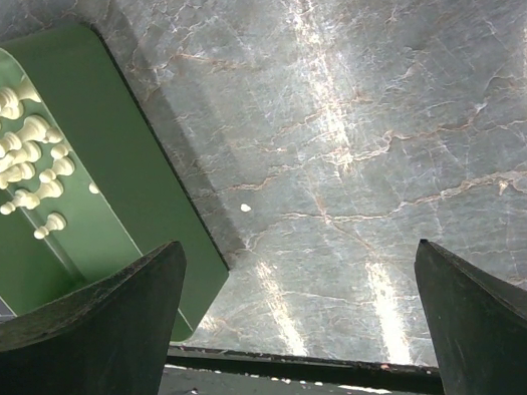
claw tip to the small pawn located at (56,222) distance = 12 in.
